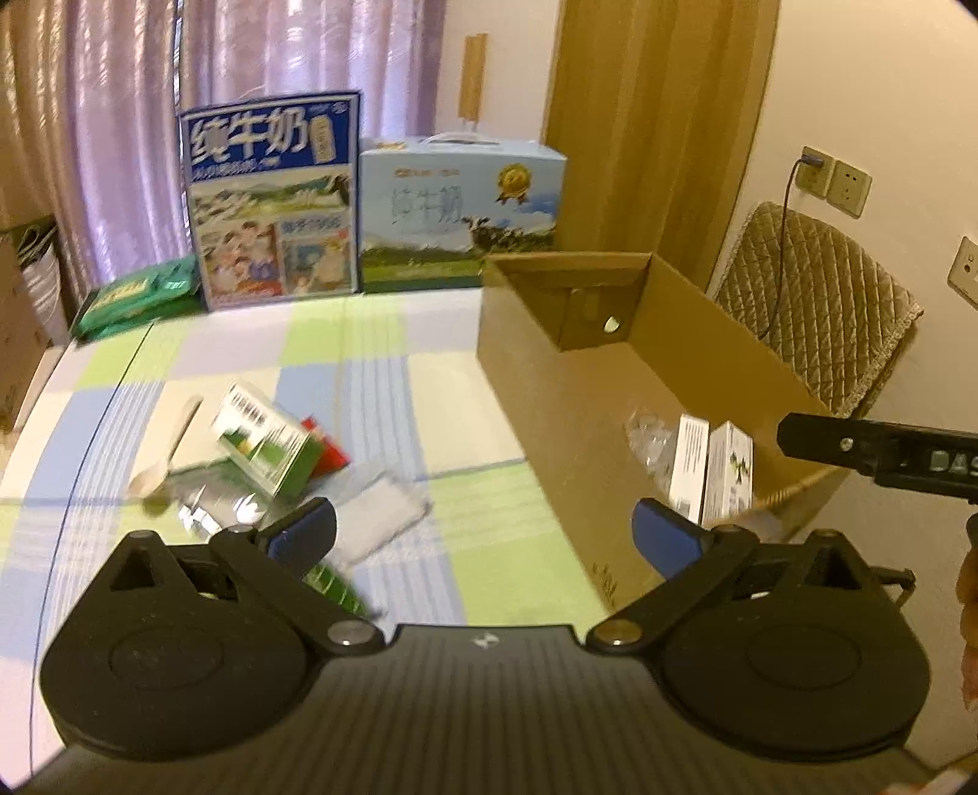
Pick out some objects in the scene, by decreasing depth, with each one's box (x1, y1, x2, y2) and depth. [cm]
quilted beige chair: [716, 202, 923, 417], 61.2 cm
blue milk carton box: [361, 136, 565, 292], 55.7 cm
brown cardboard box: [478, 253, 834, 610], 55.2 cm
green plastic package: [71, 255, 203, 341], 50.0 cm
blue milk carton box: [181, 92, 360, 309], 47.1 cm
clear plastic bag: [625, 412, 676, 494], 41.9 cm
red packet: [301, 416, 350, 478], 38.0 cm
white packet: [315, 462, 431, 573], 36.2 cm
green and white box: [212, 382, 323, 497], 33.8 cm
white small box: [702, 421, 753, 524], 33.8 cm
white plastic spoon: [127, 396, 202, 500], 32.2 cm
white small box: [668, 414, 710, 523], 29.4 cm
clear plastic bag: [166, 460, 295, 541], 29.3 cm
green plastic package: [304, 561, 379, 619], 27.5 cm

